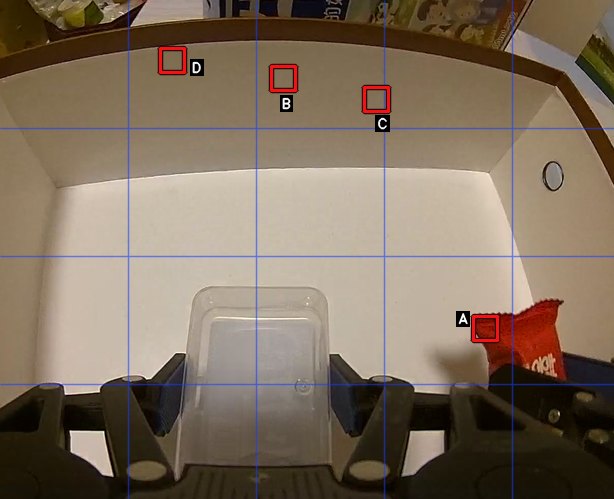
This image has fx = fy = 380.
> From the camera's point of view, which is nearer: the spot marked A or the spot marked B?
the spot marked A
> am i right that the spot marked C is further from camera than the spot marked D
yep
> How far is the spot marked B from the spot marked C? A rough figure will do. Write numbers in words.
fifty-six millimetres
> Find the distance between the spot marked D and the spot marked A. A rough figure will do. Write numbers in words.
one hundred eighty-six millimetres
